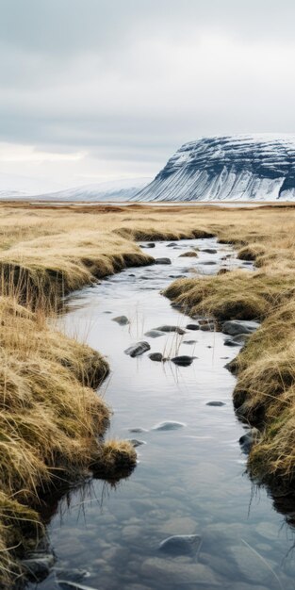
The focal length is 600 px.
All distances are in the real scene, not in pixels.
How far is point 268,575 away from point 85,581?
172 centimetres

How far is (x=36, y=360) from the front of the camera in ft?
30.5

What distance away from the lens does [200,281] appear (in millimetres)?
20641

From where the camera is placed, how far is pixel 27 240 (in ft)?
116

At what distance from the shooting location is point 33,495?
6.85 metres

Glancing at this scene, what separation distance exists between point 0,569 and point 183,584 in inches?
66.0

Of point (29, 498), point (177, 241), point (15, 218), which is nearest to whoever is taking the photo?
point (29, 498)

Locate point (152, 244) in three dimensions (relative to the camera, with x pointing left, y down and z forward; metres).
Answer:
(-0.31, -3.34, 39.62)

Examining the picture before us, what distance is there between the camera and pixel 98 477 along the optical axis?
767cm

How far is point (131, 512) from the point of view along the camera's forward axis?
6.74 meters

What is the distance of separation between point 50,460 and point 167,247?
31734mm

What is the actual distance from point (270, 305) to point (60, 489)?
11.2 m

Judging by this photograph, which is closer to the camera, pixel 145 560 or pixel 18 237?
pixel 145 560

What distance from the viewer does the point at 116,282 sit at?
24672 mm

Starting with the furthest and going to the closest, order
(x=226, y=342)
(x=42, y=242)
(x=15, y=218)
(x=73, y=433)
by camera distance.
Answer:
(x=15, y=218)
(x=42, y=242)
(x=226, y=342)
(x=73, y=433)

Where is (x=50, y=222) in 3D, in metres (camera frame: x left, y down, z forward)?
(7.72, -5.73, 47.59)

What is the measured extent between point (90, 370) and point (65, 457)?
11.6 feet

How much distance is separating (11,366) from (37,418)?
4.07 feet

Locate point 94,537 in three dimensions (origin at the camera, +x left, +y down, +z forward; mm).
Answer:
(550, 2527, 6234)

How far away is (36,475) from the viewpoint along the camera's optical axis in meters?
7.02

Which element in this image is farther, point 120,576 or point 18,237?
point 18,237

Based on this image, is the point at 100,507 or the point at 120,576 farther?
the point at 100,507

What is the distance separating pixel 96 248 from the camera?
1176 inches
